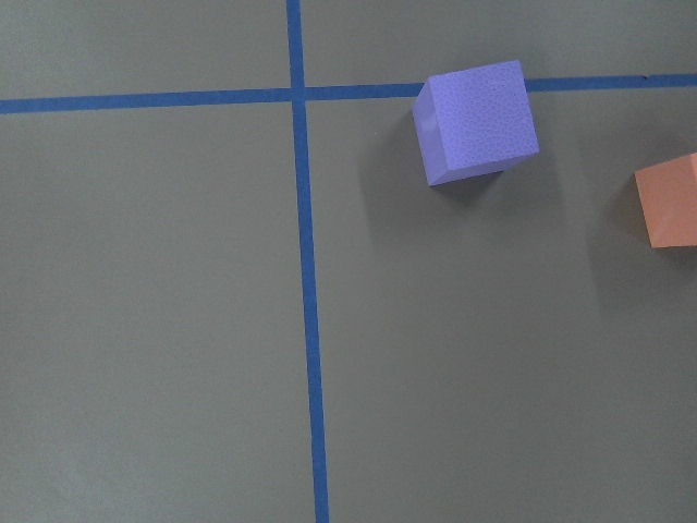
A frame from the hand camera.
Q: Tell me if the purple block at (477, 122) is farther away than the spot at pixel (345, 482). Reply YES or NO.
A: NO
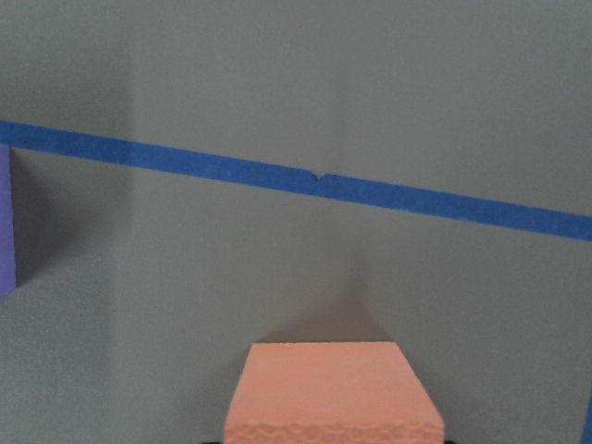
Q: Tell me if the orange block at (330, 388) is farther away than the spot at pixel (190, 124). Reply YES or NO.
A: NO
